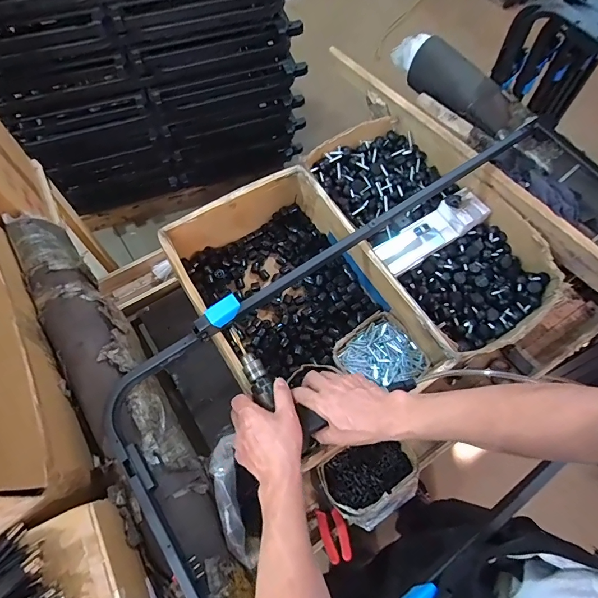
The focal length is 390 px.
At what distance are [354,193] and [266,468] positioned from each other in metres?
0.68

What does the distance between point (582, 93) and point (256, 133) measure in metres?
1.16

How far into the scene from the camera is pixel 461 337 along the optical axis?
2.672 feet

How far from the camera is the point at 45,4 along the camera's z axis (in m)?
1.00

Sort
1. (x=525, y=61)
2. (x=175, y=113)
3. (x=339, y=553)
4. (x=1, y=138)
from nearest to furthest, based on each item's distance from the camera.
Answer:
(x=339, y=553), (x=1, y=138), (x=525, y=61), (x=175, y=113)

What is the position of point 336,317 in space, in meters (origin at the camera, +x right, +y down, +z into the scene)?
(0.082, 0.041, 0.856)

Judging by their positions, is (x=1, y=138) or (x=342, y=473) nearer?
(x=342, y=473)

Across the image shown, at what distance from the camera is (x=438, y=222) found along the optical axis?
93.9cm

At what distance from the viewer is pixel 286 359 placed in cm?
80.9

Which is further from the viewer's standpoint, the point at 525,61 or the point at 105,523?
the point at 525,61

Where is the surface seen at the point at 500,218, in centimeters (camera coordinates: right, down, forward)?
(45.2, -18.1, 88.9)

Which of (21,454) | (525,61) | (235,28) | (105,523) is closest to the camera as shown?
(21,454)

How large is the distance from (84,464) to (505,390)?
617 mm

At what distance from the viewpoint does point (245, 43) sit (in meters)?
1.26

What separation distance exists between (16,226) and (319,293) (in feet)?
2.01

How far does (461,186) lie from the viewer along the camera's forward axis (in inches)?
37.03

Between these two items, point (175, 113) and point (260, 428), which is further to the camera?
point (175, 113)

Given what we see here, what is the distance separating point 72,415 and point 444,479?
1087mm

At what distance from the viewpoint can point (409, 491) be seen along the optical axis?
707mm

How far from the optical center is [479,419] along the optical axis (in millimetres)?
468

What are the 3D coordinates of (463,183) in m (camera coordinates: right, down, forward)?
(0.389, -0.272, 0.933)

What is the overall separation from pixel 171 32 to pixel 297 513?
4.249 ft

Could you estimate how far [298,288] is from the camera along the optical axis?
2.955 ft
